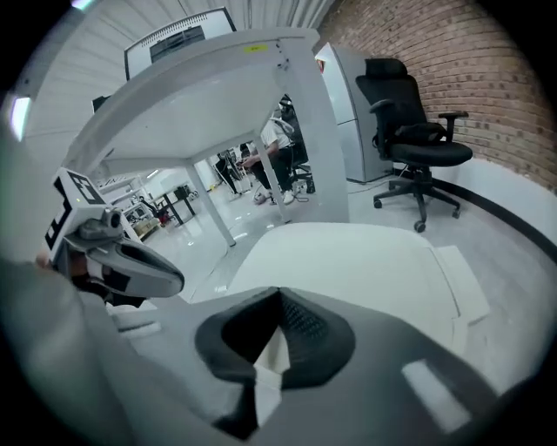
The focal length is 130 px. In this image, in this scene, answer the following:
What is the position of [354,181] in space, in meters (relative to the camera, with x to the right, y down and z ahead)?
(0.894, -0.510, 1.407)

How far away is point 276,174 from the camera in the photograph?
1460 millimetres

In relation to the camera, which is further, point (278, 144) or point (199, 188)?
point (278, 144)

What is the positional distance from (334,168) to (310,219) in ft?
2.745

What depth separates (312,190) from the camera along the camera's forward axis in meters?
1.512

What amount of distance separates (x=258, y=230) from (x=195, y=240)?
2.951 ft

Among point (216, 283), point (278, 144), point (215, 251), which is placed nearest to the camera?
point (216, 283)

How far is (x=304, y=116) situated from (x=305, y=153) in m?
1.649

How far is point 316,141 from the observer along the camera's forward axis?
0.639 ft

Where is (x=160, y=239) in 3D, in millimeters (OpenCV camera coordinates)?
(-2374, 310, 2102)

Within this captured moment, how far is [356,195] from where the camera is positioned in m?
1.122

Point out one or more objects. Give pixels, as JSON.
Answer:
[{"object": "black office chair", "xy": [416, 144]}]

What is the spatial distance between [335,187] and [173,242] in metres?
2.264

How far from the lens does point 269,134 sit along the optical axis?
1.246 m

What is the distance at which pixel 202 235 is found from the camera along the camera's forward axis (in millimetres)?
1503

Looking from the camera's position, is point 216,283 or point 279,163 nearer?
point 216,283

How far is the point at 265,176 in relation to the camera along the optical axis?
1709 mm

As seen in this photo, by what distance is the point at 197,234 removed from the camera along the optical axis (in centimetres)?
158.6
